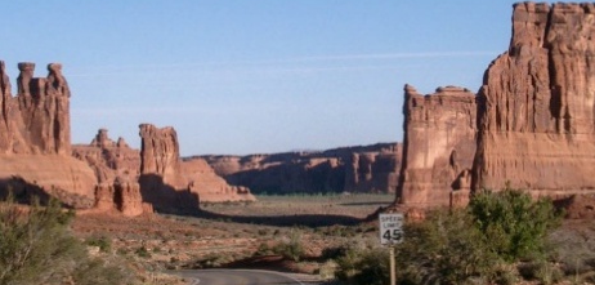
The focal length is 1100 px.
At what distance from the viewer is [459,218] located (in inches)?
999

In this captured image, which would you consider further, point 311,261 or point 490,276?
point 311,261

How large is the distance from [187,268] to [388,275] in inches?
1189

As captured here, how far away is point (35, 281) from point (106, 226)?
55284 millimetres

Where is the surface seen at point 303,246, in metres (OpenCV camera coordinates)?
(0.33, 5.88, 61.87)

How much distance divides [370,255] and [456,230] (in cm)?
824

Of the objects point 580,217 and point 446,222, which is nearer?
point 446,222

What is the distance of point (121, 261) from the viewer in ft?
123

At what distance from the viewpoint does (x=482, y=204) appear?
31021mm

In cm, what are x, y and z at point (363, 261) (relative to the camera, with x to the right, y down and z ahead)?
(203, 363, 3362)

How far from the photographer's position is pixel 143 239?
240ft

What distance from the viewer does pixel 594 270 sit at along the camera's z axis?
26.8 meters

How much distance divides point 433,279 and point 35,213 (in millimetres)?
8992

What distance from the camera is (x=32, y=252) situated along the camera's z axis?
23495 mm

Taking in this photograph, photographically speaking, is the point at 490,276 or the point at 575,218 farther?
the point at 575,218

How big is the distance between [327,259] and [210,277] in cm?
1465

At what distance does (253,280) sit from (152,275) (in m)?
5.15

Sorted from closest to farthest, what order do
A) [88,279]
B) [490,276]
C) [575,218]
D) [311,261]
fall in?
[490,276], [88,279], [311,261], [575,218]

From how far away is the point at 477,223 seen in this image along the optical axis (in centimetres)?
2891

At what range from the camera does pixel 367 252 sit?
36020 mm

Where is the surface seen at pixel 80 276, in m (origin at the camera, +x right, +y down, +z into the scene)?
(-5.57, 3.44, 28.36)

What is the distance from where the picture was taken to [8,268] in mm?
22588

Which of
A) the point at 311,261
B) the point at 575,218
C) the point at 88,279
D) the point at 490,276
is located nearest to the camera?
the point at 490,276
